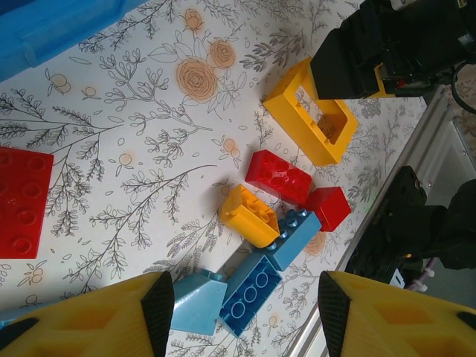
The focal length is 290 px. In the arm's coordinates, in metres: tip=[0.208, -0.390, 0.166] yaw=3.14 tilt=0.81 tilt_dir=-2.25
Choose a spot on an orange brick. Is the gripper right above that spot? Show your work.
Orange brick: at (249, 216)
Going straight down, the gripper lands at: (136, 251)
Gap right in the image ~ 0.079 m
Gap up in the image ~ 0.024 m
Image right, in the arm's axes = (cos(yaw), sin(yaw)) = (cos(3.14), sin(3.14)) = (-1.000, 0.002)
Image up, in the arm's axes = (-sin(yaw), cos(yaw)) = (-0.002, -1.000)
Move = gap right * image right + gap up * image up = 0.079 * (-1.000, 0.002) + 0.024 * (-0.002, -1.000) = (-0.079, -0.024) m
Goal = tip + move = (0.208, -0.390) + (-0.079, -0.024) = (0.129, -0.414) m
Distance to move = sqrt((-0.079)**2 + (-0.024)**2) = 0.083 m
Lined up (within 0.02 m)? 0.083 >= 0.02, so no
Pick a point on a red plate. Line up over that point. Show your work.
Red plate: at (22, 201)
Going straight down, the gripper lands at: (136, 251)
Gap right in the image ~ -0.071 m
Gap up in the image ~ 0.034 m
Image right, in the arm's axes = (cos(yaw), sin(yaw)) = (cos(3.14), sin(3.14)) = (-1.000, 0.002)
Image up, in the arm's axes = (-sin(yaw), cos(yaw)) = (-0.002, -1.000)
Move = gap right * image right + gap up * image up = -0.071 * (-1.000, 0.002) + 0.034 * (-0.002, -1.000) = (0.071, -0.034) m
Goal = tip + move = (0.208, -0.390) + (0.071, -0.034) = (0.279, -0.424) m
Distance to move = sqrt(0.071**2 + (-0.034)**2) = 0.079 m
Lined up before the move (within 0.02 m)? 0.079 >= 0.02, so no
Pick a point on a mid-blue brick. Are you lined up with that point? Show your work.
Mid-blue brick: at (299, 231)
Going straight down, the gripper lands at: (136, 251)
Gap right in the image ~ 0.137 m
Gap up in the image ~ 0.010 m
Image right, in the arm's axes = (cos(yaw), sin(yaw)) = (cos(3.14), sin(3.14)) = (-1.000, 0.002)
Image up, in the arm's axes = (-sin(yaw), cos(yaw)) = (-0.002, -1.000)
Move = gap right * image right + gap up * image up = 0.137 * (-1.000, 0.002) + 0.010 * (-0.002, -1.000) = (-0.137, -0.010) m
Goal = tip + move = (0.208, -0.390) + (-0.137, -0.010) = (0.071, -0.400) m
Distance to move = sqrt((-0.137)**2 + (-0.010)**2) = 0.137 m
Lined up (within 0.02 m)? 0.137 >= 0.02, so no
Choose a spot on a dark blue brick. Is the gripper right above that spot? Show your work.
Dark blue brick: at (251, 294)
Going straight down, the gripper lands at: (136, 251)
Gap right in the image ~ 0.092 m
Gap up in the image ~ -0.041 m
Image right, in the arm's axes = (cos(yaw), sin(yaw)) = (cos(3.14), sin(3.14)) = (-1.000, 0.002)
Image up, in the arm's axes = (-sin(yaw), cos(yaw)) = (-0.002, -1.000)
Move = gap right * image right + gap up * image up = 0.092 * (-1.000, 0.002) + (-0.041) * (-0.002, -1.000) = (-0.092, 0.041) m
Goal = tip + move = (0.208, -0.390) + (-0.092, 0.041) = (0.116, -0.349) m
Distance to move = sqrt((-0.092)**2 + 0.041**2) = 0.101 m
Lined up (within 0.02 m)? 0.101 >= 0.02, so no
